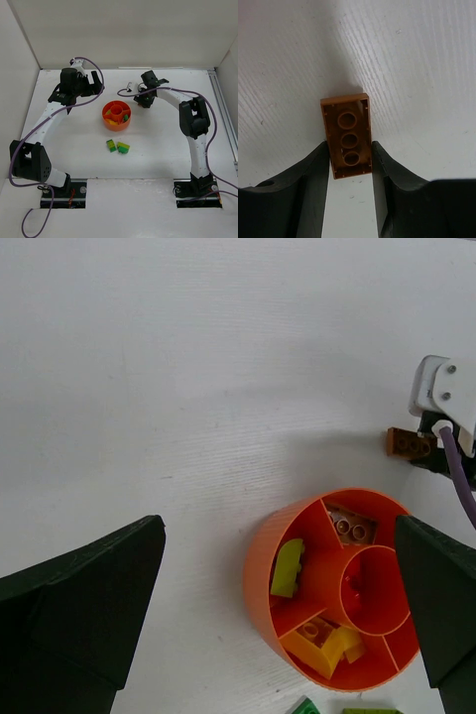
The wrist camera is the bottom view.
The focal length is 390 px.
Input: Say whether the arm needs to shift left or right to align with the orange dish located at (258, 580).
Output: Left
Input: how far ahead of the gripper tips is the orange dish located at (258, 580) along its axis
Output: 3.9 centimeters
